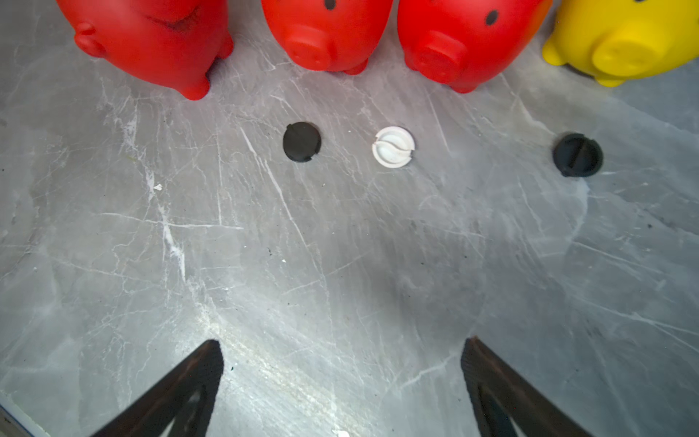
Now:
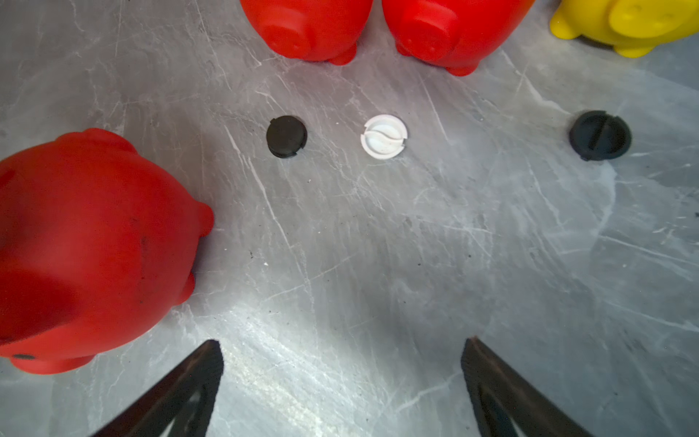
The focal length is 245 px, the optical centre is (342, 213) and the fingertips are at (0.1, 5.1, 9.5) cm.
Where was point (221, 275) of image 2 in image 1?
[241, 270]
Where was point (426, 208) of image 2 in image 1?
[429, 213]
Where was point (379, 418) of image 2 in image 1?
[386, 393]
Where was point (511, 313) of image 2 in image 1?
[498, 306]
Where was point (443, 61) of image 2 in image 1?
[451, 83]
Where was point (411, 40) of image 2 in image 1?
[424, 64]
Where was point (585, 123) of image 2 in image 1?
[567, 144]
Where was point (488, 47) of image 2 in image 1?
[490, 73]
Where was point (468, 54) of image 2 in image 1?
[472, 78]
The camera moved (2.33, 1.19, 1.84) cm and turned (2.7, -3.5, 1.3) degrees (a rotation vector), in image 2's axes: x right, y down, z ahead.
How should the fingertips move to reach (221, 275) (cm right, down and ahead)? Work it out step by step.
In image 1: (241, 270)
Lens distortion: small
Without the rotation = (241, 270) rotated by (-2.7, 3.5, -1.3) degrees = (258, 283)
Disparity in x = 258 − 221 = 37 px
Pixels from centre = 258 − 342 = -84 px
Depth = (focal length × move right − pixels from centre × move ahead) ÷ disparity = (245 × 2.33 − (-84) × 1.84) ÷ 37 = (570.85 − (-154.56)) ÷ 37 = 725.41 ÷ 37 = 19.6 cm
Right of the camera ≈ -9.6 cm
Down from the camera ≈ 4.6 cm
From the fingertips = (right, down, depth) − fingertips = (-9.6, 4.6, 19.6) − (0.1, 5.1, 9.5) = (-9.7, -0.5, 10.1) cm
Between the fingers? no
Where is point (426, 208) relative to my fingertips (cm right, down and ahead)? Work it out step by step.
In image 1: (429, 213)
Lens distortion: small
Without the rotation = (429, 213) rotated by (-2.7, 3.5, -1.3) degrees = (446, 222)
Disparity in x = 446 − 426 = 20 px
Pixels from centre = 446 − 342 = 104 px
Depth = (focal length × move right − pixels from centre × move ahead) ÷ disparity = (245 × 2.33 − 104 × 1.84) ÷ 20 = (570.85 − 191.36) ÷ 20 = 379.49 ÷ 20 = 19.0 cm
Right of the camera = (x − centre x) × depth ÷ focal length = (426 − 342) × 19.0 ÷ 245 = 6.5 cm
Down from the camera = (y − centre y) × depth ÷ focal length = (208 − 213) × 19.0 ÷ 245 = -0.4 cm
From the fingertips = (right, down, depth) − fingertips = (6.5, -0.4, 19.0) − (0.1, 5.1, 9.5) = (6.4, -5.5, 9.5) cm
Between the fingers? no
